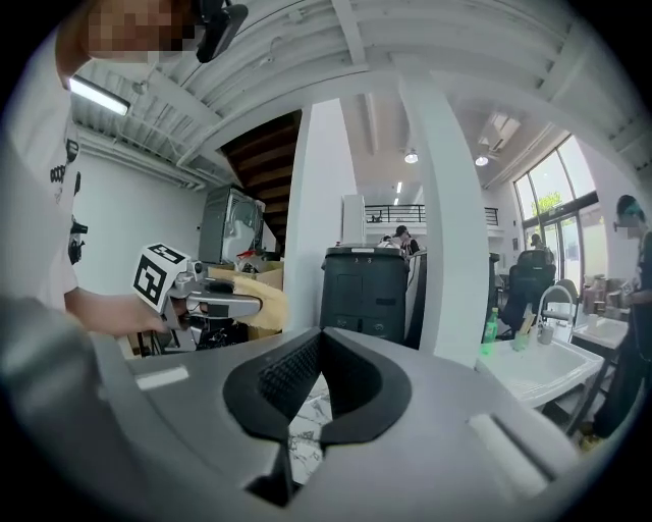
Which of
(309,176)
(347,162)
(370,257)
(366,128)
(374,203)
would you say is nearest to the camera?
(370,257)

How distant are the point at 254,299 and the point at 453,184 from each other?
2.620 ft

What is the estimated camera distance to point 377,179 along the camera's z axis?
528.5 cm

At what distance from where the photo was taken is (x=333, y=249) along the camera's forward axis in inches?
36.87

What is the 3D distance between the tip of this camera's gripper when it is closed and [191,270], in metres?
0.230

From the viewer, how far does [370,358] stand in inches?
2.65

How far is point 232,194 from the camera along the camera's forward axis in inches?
56.16

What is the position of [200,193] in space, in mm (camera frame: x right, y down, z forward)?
(-2705, -1369, 2645)

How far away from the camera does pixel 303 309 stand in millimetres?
1074

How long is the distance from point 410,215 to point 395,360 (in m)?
6.508

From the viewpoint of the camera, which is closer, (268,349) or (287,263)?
(268,349)

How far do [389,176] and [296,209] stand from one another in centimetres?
548.1

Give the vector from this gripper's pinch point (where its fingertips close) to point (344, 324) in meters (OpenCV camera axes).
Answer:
(0.130, 0.378, 0.813)

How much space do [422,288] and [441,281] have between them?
60.6 centimetres

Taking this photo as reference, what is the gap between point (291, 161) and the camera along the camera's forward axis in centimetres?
185.6

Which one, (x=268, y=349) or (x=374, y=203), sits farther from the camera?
(x=374, y=203)

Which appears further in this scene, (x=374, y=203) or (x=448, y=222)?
(x=374, y=203)

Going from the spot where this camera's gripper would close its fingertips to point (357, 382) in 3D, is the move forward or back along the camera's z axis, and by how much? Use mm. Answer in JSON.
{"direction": "back", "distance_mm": 37}

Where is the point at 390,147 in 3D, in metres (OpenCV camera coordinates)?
(2.160, -3.614, 4.241)

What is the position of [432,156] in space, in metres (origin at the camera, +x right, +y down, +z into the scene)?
(0.480, -0.449, 0.535)

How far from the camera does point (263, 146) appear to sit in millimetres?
1683

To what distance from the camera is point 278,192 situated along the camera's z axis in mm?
2239

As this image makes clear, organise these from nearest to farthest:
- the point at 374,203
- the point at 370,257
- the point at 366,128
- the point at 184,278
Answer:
1. the point at 184,278
2. the point at 370,257
3. the point at 366,128
4. the point at 374,203

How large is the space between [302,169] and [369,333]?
3.925 ft

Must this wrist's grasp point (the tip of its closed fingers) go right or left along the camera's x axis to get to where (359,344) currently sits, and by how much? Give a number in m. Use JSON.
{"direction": "right", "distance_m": 0.027}

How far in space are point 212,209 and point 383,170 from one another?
5.527 metres

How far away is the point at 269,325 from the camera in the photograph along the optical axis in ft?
0.753
